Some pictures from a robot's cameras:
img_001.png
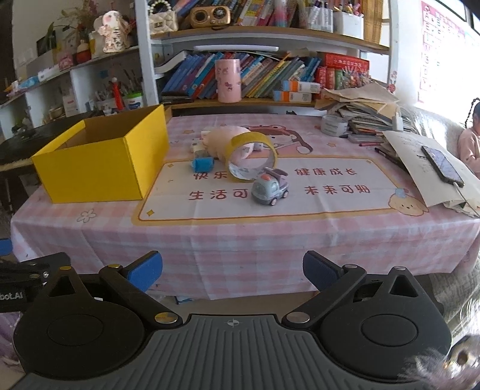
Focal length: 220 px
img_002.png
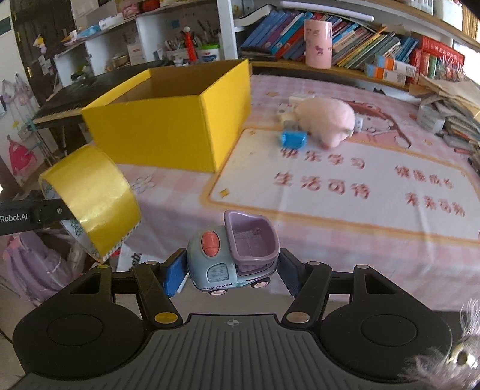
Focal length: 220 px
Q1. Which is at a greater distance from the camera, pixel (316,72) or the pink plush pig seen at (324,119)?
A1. Pixel (316,72).

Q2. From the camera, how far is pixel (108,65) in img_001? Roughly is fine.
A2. About 0.88 meters.

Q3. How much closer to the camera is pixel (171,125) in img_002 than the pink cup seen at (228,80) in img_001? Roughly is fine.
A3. 0.43 meters.

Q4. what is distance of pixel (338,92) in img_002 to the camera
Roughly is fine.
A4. About 0.52 meters.

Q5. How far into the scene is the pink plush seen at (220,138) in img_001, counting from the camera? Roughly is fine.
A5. About 0.42 meters.

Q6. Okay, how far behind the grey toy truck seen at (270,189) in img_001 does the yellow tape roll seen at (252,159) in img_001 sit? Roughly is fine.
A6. About 0.14 meters.

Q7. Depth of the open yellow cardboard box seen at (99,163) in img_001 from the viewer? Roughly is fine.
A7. About 0.32 meters.

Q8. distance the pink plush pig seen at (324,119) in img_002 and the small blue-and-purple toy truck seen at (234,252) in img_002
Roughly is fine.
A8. About 0.28 meters.

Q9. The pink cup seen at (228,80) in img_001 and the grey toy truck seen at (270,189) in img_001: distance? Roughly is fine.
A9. About 0.55 meters.

